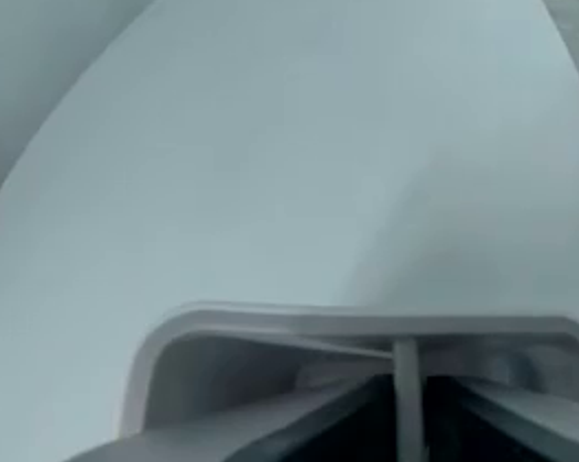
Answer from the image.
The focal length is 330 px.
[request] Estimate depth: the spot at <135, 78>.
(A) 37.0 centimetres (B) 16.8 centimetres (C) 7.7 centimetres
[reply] (A)
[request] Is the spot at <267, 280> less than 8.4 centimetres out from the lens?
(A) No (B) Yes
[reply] (A)
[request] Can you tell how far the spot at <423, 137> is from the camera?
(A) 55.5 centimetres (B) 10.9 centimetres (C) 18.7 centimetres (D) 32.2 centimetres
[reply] (C)
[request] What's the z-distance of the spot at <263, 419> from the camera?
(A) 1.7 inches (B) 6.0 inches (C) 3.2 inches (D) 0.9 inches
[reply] (C)
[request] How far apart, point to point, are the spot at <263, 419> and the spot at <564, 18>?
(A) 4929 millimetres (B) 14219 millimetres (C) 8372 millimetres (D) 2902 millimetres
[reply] (D)
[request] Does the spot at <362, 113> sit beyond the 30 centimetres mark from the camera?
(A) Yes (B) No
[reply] (B)
